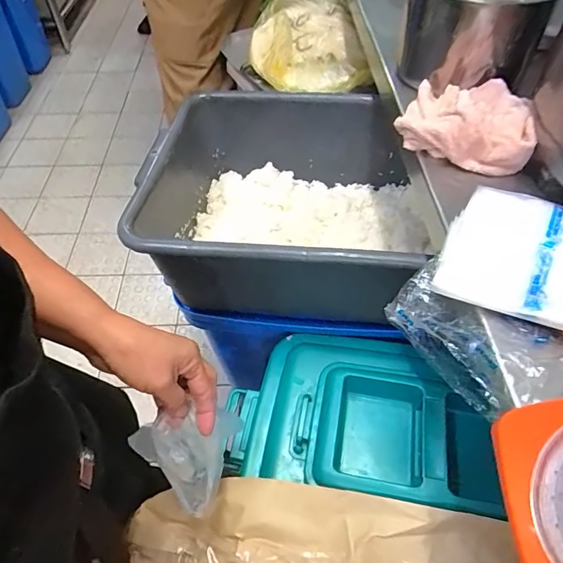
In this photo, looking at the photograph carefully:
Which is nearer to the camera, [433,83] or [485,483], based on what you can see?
[485,483]

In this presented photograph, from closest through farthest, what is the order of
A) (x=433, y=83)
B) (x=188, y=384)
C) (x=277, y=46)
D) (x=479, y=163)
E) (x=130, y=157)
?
(x=188, y=384) → (x=479, y=163) → (x=433, y=83) → (x=277, y=46) → (x=130, y=157)

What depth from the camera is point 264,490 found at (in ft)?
1.681

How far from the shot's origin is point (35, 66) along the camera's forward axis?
227.2 centimetres

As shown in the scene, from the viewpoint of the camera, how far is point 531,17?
1.588ft

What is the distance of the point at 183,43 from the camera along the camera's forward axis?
1031 mm

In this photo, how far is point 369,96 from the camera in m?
0.711

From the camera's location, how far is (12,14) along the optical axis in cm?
210.7

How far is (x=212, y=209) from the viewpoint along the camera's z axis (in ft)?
2.622

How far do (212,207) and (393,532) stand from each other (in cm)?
58.2

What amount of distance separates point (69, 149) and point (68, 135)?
0.067 metres

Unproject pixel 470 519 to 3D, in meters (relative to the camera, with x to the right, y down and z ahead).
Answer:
(0.200, 0.252, 0.459)

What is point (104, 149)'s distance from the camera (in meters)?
2.096

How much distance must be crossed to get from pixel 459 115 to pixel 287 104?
365mm

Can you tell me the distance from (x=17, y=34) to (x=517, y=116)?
251.3cm

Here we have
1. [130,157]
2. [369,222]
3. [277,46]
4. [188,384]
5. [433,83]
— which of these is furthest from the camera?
[130,157]

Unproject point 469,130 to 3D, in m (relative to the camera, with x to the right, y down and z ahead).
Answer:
(0.197, -0.158, 0.454)

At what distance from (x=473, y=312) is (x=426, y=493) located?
24.0 centimetres

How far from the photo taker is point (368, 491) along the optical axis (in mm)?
490

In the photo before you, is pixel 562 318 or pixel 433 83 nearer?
pixel 562 318

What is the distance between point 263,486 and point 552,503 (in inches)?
13.08

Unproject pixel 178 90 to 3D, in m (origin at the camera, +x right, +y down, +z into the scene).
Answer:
(-0.261, -0.483, 1.100)

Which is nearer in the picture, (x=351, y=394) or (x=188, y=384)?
(x=188, y=384)
